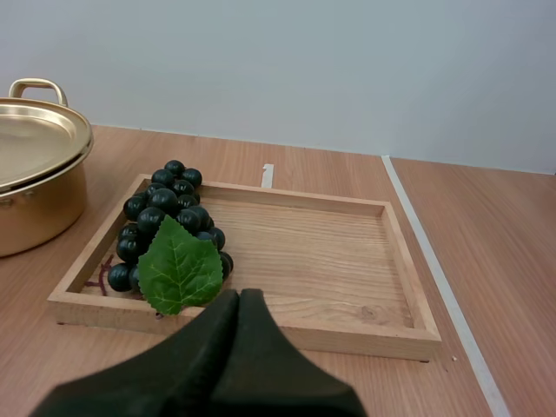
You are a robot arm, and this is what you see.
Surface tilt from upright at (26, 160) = 82°
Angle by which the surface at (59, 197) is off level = 78°
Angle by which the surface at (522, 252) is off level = 0°
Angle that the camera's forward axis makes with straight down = 53°
